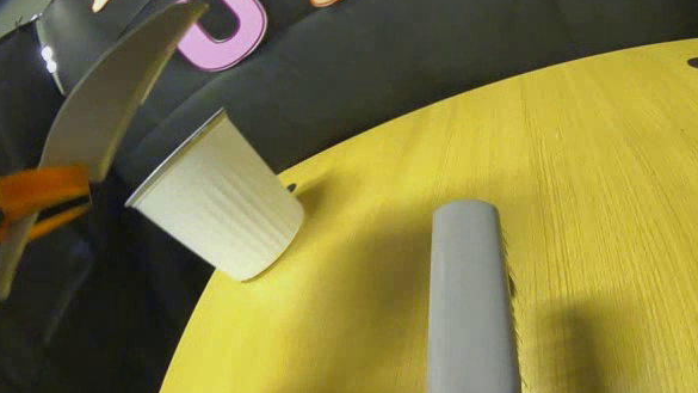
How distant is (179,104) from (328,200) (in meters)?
0.573

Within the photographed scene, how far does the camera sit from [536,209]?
27.6 cm

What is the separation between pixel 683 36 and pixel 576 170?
1.638ft

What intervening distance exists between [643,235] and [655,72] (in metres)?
0.344

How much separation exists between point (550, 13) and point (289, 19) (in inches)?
18.26

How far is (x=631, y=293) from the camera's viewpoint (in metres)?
0.167

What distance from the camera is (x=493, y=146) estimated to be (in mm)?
400

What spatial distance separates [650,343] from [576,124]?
0.936ft

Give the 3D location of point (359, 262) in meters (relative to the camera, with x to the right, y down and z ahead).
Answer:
(0.010, 0.071, 0.367)

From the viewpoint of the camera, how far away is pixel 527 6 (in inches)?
20.32

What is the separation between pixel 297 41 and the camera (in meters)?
0.693

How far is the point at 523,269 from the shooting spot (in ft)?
0.772

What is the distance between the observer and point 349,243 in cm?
40.9

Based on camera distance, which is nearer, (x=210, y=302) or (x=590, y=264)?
(x=590, y=264)

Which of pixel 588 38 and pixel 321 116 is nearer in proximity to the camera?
pixel 588 38

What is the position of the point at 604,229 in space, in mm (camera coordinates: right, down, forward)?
(172, 20, 217)

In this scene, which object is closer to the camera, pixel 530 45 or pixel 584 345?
pixel 584 345

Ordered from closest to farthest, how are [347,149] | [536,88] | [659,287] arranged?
1. [659,287]
2. [536,88]
3. [347,149]

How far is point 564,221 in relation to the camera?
0.810ft

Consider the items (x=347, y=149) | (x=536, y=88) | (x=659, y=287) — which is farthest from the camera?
(x=347, y=149)

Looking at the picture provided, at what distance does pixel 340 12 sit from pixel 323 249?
19.42 inches

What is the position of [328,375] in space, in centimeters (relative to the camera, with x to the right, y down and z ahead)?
(-2.4, 15.3, 26.9)

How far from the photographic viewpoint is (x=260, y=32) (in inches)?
27.67
